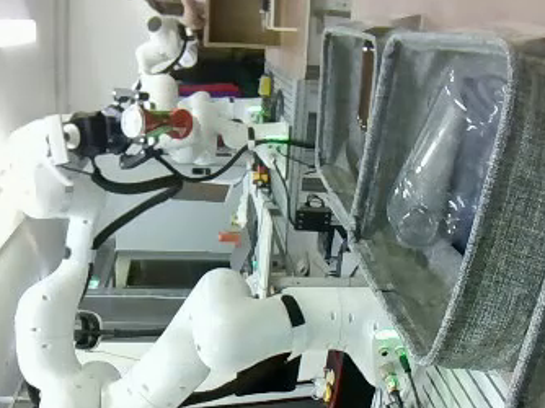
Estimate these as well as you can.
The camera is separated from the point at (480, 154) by 0.530 m.
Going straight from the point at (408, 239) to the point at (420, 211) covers 0.031 m.
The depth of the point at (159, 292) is 4.781 m.
